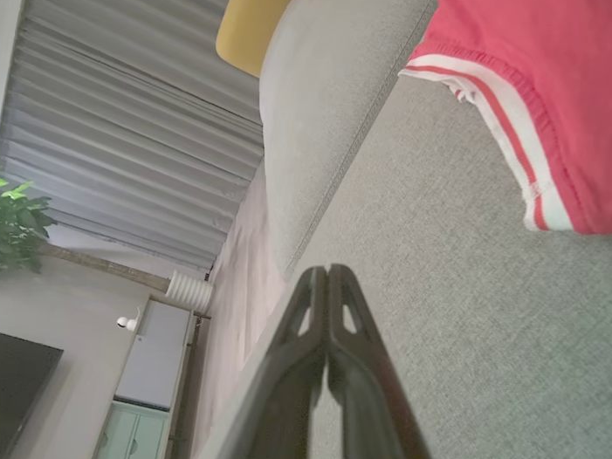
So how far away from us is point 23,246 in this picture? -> 3240 millimeters.
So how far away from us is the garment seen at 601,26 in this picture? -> 129 millimeters.
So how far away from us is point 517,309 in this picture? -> 165 millimeters.
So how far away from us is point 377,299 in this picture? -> 254 millimeters.
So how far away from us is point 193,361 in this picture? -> 3236 millimeters.
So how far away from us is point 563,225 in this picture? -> 140 millimeters.
